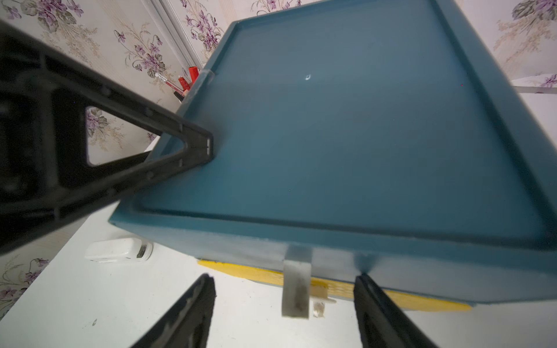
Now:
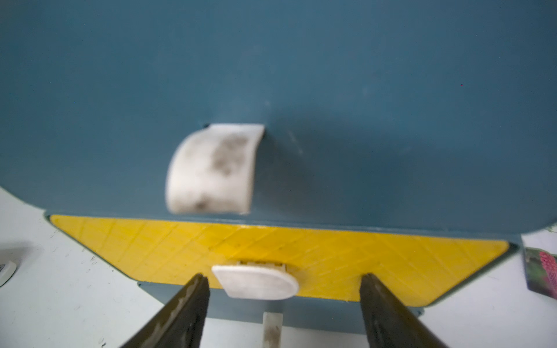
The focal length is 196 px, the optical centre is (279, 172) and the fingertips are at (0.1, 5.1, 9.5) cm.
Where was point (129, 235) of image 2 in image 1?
[236, 268]
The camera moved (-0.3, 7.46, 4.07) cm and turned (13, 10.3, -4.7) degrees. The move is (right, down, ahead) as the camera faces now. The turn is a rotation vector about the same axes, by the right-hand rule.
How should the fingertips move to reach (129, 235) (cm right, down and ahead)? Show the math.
In image 1: (236, 268)
Lens distortion: small, but non-square pixels can throw off triangulation
Depth by eye ≈ 8.8 cm
Right of the camera ≈ -6.8 cm
Down from the camera ≈ 2.6 cm
Offset = (right, down, depth) − fingertips = (-6.8, 2.6, 8.8) − (0.1, 5.1, 9.5) = (-6.9, -2.5, -0.7) cm
Is that point where the fingertips would close? no
